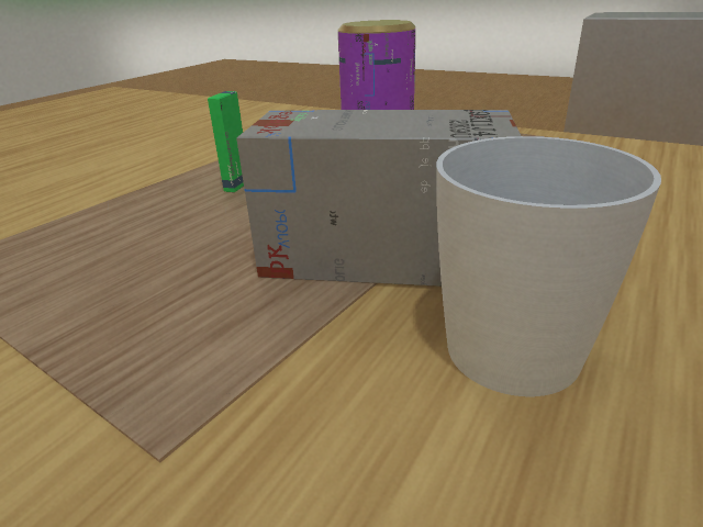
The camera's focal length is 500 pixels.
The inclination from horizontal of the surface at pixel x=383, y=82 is 90°.
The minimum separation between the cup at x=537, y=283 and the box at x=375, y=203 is 0.4 inches.
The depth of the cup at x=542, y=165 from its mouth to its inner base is 3.5 inches.
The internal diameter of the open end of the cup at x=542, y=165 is 3.0 inches.
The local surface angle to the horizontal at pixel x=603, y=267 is 85°.
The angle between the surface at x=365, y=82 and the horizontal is 90°.
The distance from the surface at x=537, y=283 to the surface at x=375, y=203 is 4.4 inches.
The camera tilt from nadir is 60°.
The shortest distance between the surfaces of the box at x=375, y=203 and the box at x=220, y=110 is 3.8 inches.
